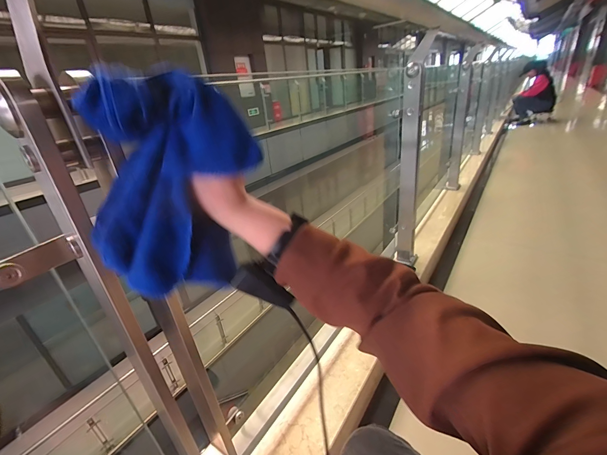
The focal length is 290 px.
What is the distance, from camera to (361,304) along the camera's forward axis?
294 mm

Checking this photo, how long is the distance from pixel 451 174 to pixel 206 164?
2.061m

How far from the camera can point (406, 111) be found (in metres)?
1.054

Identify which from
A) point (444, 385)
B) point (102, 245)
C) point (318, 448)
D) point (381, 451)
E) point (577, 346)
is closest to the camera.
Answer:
point (444, 385)

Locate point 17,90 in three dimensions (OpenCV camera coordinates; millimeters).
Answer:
(-228, -109, 232)

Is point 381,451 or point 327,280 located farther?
point 381,451

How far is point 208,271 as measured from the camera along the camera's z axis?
0.988 ft

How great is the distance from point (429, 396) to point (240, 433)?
658 millimetres

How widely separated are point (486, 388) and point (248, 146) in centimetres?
28.1

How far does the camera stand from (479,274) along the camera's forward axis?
1.605 m

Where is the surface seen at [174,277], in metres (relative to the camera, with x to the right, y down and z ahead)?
(-0.124, 0.048, 0.280)

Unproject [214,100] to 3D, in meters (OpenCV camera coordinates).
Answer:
(-0.083, -0.118, 0.270)

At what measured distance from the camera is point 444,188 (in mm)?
2030

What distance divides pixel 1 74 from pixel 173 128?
12.9 cm

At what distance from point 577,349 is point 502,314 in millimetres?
398

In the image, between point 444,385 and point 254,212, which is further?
point 254,212

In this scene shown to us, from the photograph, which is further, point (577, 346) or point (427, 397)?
point (577, 346)

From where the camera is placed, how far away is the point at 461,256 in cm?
165.0

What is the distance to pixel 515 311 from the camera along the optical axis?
1.548m

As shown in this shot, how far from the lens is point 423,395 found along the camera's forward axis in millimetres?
251

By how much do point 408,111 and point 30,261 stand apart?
1096 mm

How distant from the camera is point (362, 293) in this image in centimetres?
29.2

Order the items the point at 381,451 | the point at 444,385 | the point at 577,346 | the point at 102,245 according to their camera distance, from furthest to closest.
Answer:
1. the point at 577,346
2. the point at 381,451
3. the point at 102,245
4. the point at 444,385
